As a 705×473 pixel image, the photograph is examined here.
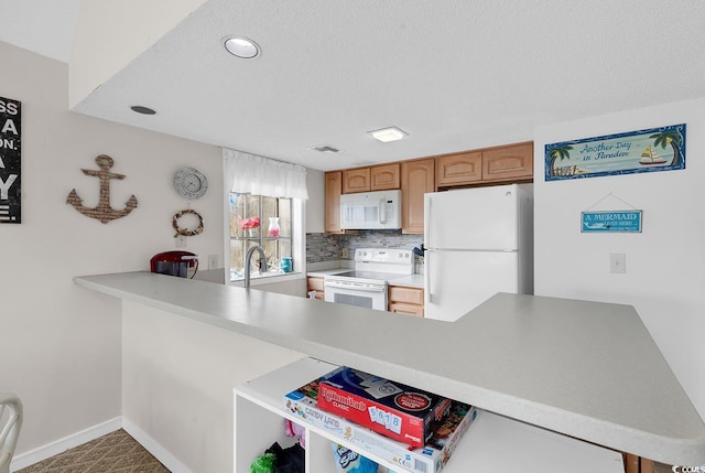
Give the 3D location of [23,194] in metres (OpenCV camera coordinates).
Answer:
(-1.86, -0.24, 1.89)

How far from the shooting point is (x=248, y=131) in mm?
2432

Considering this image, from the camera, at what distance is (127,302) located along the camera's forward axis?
89.6 inches

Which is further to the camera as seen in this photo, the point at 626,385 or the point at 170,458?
the point at 170,458

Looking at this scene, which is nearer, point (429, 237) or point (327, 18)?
point (327, 18)

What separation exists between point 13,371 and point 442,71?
9.16 feet

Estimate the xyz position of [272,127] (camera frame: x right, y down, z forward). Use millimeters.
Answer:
(-558, -762, 2330)

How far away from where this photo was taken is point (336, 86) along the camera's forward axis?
1.69 meters

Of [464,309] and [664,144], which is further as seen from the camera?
[464,309]

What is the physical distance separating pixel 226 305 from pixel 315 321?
43 centimetres

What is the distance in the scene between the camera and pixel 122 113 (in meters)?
2.08

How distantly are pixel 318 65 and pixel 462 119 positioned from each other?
3.58 feet

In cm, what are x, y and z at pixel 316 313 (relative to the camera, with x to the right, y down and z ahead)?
(-12, 26, 114)

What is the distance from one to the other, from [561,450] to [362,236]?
3.42 metres

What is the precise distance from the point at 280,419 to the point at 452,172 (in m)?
2.55

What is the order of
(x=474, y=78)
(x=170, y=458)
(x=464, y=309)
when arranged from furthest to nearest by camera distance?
1. (x=464, y=309)
2. (x=170, y=458)
3. (x=474, y=78)

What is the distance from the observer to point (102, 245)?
2193 millimetres

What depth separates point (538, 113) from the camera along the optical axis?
2025mm

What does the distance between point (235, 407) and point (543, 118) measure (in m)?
2.32

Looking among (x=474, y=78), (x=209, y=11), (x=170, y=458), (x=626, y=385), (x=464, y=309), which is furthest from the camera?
(x=464, y=309)

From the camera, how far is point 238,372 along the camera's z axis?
150cm

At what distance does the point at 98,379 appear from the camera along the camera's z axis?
2217mm

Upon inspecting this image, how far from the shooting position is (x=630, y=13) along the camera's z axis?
111 centimetres
